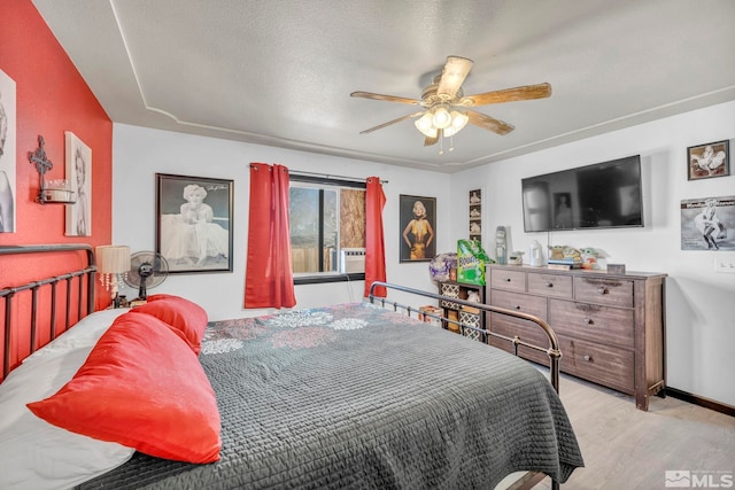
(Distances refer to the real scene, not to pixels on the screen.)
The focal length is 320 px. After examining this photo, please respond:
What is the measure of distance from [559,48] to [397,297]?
3.25m

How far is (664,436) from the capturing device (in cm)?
219

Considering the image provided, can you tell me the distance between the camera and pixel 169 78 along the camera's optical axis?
7.12 ft

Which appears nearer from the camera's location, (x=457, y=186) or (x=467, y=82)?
(x=467, y=82)

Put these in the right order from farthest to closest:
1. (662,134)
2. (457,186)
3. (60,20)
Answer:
(457,186) → (662,134) → (60,20)

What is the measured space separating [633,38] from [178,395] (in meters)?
2.68

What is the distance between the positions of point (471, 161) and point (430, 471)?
153 inches

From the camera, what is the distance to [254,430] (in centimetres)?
102

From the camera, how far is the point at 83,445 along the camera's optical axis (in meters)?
0.77

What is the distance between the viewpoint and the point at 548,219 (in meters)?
3.55

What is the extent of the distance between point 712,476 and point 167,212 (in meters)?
4.40

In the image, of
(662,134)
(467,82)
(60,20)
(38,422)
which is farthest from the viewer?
(662,134)

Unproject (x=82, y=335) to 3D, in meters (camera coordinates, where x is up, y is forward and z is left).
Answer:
(-0.41, 1.46, 1.30)

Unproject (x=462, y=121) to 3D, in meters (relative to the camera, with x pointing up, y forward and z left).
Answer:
(0.81, 2.09, -0.62)

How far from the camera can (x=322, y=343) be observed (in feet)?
6.33

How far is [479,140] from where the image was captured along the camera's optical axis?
11.3 feet

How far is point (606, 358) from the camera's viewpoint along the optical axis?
2756mm

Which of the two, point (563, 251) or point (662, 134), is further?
point (563, 251)

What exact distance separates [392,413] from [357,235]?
323 cm

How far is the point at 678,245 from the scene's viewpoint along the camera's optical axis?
2748 millimetres

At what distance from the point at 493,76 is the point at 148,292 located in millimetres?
3388

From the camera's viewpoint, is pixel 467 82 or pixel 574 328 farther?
pixel 574 328

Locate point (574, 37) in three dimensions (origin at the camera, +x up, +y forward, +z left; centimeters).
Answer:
(113, 175, -113)
